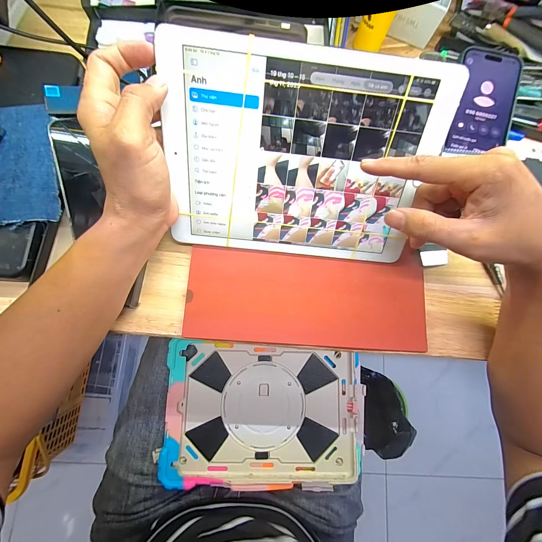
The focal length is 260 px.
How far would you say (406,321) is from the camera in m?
0.271

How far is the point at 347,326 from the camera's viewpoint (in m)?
0.265

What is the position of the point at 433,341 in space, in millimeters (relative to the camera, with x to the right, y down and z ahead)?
(172, 75, 272)

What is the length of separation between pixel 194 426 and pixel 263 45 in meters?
0.416

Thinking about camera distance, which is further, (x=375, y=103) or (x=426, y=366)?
(x=426, y=366)

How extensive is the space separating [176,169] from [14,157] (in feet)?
0.565

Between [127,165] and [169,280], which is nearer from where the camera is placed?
[127,165]

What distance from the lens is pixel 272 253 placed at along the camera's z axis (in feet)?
0.893

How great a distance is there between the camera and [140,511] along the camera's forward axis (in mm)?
329

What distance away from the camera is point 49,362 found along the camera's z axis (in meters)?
0.200

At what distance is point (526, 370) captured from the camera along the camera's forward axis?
0.751 ft

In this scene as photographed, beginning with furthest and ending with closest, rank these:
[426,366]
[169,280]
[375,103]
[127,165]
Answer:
[426,366] > [169,280] > [375,103] > [127,165]

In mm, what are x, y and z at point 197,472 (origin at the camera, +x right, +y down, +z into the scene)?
(-94, 259, 330)

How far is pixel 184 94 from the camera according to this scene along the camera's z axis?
204 millimetres

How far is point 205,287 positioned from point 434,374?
1.015 metres

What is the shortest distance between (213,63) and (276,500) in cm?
49.1

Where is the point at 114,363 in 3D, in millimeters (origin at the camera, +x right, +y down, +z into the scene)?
(-464, 274, 766)

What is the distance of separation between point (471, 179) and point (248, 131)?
17.1 centimetres

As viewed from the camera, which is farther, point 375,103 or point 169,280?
point 169,280

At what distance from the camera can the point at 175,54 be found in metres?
0.190

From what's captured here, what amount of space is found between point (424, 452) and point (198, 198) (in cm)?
113.9

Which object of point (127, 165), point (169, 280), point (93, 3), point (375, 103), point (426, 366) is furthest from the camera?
point (426, 366)

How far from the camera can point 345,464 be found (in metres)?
0.340
